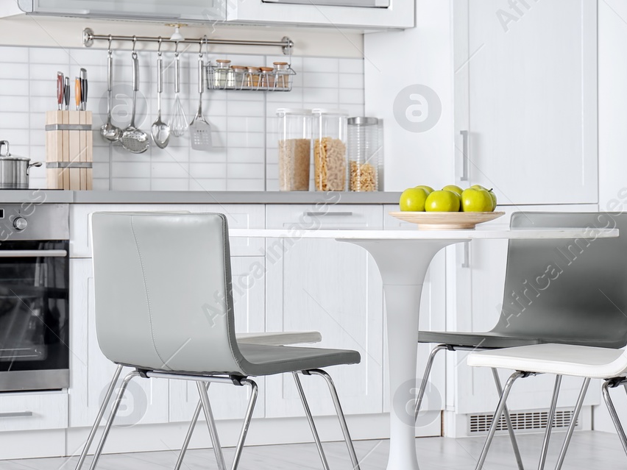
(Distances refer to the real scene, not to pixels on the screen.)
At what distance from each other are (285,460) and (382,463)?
1.09ft

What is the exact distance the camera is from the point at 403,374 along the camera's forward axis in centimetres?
318

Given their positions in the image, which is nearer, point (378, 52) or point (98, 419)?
point (98, 419)

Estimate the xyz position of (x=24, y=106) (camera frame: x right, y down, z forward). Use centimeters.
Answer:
(-109, -49, 480)

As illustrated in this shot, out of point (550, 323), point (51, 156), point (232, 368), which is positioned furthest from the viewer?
point (51, 156)

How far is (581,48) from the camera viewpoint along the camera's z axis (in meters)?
5.02

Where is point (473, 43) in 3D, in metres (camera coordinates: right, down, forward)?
(0.60, -0.72, 4.82)

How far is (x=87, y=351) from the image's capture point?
4.34 meters

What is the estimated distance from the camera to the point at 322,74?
17.4ft

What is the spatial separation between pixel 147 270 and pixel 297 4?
220 cm

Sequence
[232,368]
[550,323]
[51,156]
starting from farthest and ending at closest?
[51,156] → [550,323] → [232,368]

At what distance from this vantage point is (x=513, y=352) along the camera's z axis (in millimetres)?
3009

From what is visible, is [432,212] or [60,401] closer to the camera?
[432,212]

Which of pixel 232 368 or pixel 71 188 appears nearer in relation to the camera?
pixel 232 368

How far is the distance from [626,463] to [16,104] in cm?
256

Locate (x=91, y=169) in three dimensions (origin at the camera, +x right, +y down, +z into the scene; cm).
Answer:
(-82, -24, 472)

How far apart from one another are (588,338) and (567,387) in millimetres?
1489

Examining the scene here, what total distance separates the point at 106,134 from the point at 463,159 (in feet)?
4.48

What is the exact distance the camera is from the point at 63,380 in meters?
4.33

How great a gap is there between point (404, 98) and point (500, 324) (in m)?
1.59

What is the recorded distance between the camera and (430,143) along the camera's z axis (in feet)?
16.1

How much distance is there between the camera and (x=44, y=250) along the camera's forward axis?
4.27 meters

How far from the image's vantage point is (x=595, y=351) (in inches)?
121
